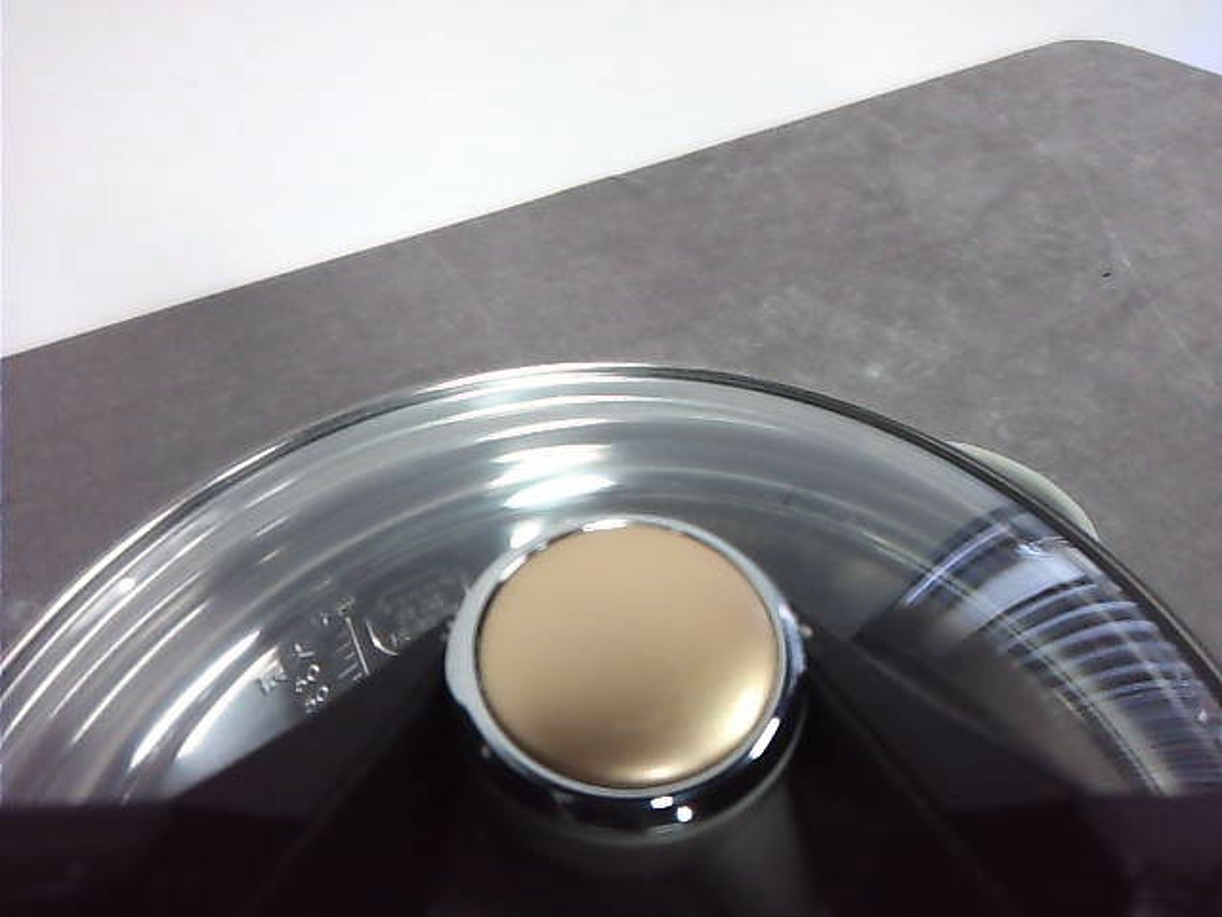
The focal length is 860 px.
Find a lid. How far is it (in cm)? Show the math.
Location: (337, 545)
Opposite edges: (72, 586), (1132, 577)
Size in pixels = sqrt((1132 - 72)^2 + (586 - 577)^2) = 1060 px
Physical size ≈ 20.7 cm
Depth = focal length * physical size / size in pixels = 860 * 20.7 / 1060 = 16.8 cm
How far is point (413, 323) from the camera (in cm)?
51.9
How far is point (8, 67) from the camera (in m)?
0.43
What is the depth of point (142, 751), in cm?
16.1
